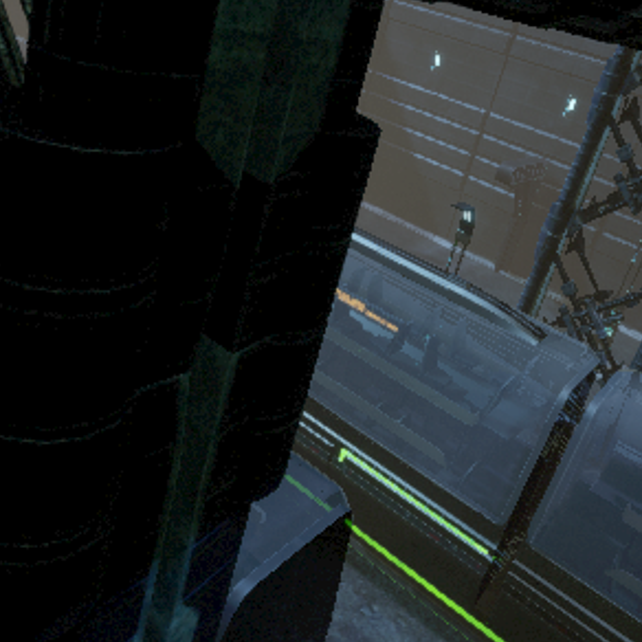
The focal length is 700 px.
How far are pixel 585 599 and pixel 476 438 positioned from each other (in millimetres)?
4092

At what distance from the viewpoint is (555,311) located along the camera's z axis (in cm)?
2697

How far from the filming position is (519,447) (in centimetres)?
1461

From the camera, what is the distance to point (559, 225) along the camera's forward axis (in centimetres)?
1429

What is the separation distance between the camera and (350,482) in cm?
1420

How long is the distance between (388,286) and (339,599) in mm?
12754

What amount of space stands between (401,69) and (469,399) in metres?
21.7

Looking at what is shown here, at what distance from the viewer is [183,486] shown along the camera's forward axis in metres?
2.24

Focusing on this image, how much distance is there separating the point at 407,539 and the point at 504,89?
803 inches

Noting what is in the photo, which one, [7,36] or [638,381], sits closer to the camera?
[7,36]

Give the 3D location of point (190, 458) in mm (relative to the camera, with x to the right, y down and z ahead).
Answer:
(-389, 402, 2191)

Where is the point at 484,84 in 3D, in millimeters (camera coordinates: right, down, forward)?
(6869, -9889, 28216)

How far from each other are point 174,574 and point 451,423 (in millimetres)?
13556

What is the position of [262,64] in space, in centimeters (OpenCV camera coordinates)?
(-13, -57, 150)

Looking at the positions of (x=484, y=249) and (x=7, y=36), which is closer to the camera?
(x=7, y=36)

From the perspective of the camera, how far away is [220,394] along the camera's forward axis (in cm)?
205

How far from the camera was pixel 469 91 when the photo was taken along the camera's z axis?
28.7 metres

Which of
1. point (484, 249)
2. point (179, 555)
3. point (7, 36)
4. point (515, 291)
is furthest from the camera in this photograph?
point (484, 249)

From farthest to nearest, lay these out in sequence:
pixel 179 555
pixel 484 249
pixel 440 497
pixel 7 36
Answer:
pixel 484 249 → pixel 440 497 → pixel 179 555 → pixel 7 36

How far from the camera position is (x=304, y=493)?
16414 mm

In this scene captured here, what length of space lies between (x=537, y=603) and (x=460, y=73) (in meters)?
22.5

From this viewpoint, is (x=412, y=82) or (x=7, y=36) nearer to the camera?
(x=7, y=36)

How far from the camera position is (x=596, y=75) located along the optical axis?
25326 millimetres
